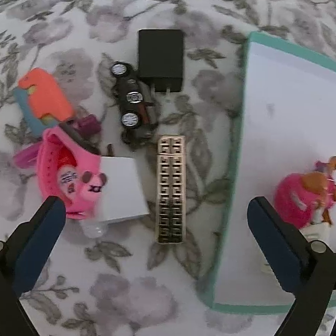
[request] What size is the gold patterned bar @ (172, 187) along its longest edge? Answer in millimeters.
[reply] Roughly 81 mm at its longest.
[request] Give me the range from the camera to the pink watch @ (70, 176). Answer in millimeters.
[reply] 160 mm or so.
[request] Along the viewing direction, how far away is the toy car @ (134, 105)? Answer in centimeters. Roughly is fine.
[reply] Close to 17 cm.
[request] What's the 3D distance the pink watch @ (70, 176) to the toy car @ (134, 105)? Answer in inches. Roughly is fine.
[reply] That's roughly 3 in.
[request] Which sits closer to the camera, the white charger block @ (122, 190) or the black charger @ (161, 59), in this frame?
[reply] The white charger block.
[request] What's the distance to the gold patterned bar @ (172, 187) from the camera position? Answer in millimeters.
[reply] The depth is 161 mm.
